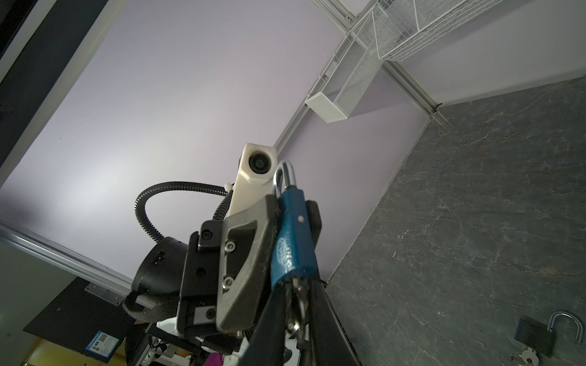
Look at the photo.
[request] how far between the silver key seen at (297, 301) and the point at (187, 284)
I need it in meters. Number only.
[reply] 0.095
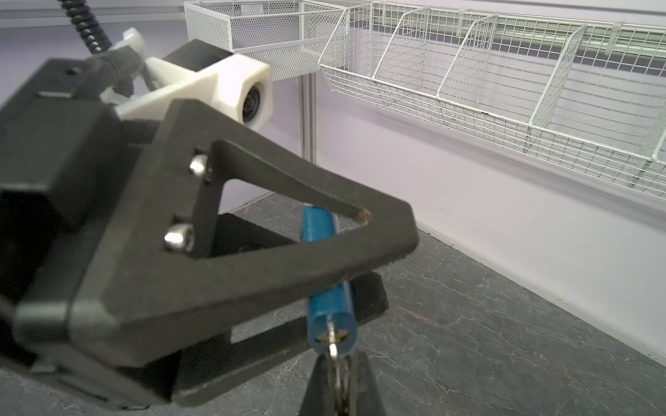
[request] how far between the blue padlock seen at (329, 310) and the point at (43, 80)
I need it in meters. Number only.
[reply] 0.093
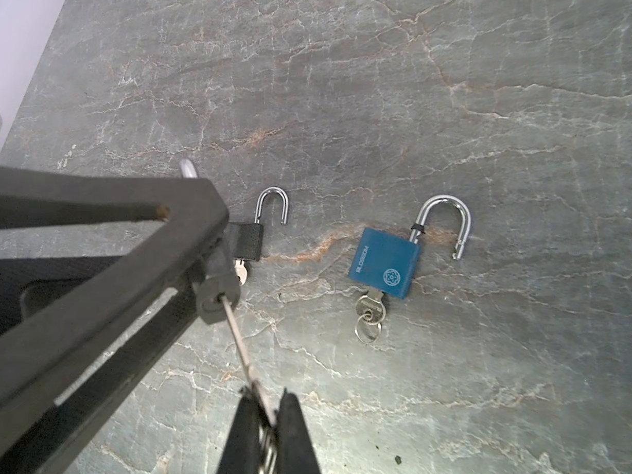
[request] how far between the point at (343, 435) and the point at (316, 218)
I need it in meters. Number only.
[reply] 0.139
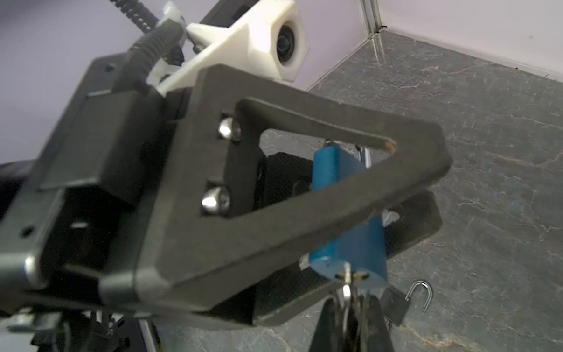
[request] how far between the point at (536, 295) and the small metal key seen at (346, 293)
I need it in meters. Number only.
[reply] 0.358
